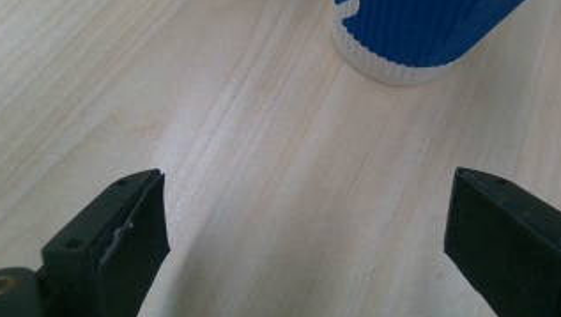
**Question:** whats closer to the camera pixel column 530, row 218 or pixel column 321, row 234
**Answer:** Pixel column 530, row 218 sits closer.

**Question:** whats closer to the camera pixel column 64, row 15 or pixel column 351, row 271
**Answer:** Pixel column 351, row 271 sits closer.

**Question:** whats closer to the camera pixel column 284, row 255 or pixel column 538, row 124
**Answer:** Pixel column 284, row 255 sits closer.

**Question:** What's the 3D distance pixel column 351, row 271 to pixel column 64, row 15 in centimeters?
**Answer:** 15.5 centimetres or so.

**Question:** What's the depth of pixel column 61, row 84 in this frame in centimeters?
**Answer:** The depth is 14.7 centimetres.

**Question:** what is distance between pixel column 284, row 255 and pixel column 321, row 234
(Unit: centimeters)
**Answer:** About 1.6 centimetres apart.

